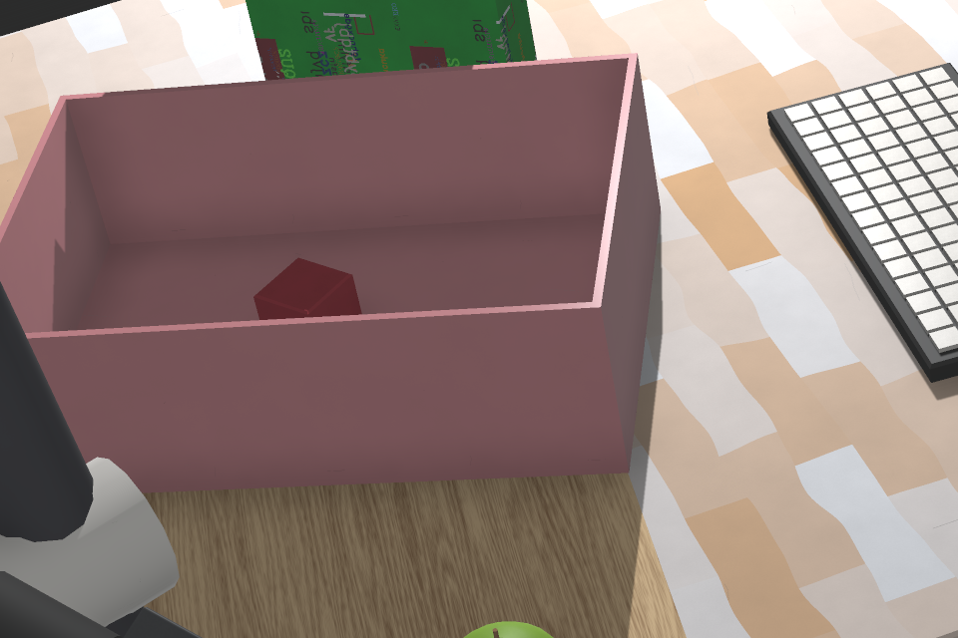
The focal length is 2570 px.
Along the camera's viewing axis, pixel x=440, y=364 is 1.44 m out.
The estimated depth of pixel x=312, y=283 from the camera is 1.59 m.
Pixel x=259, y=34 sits 1.82 m from the camera.
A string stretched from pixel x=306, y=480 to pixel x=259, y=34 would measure 0.43 m.
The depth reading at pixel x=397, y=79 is 1.63 m.
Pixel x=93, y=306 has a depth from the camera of 1.69 m.
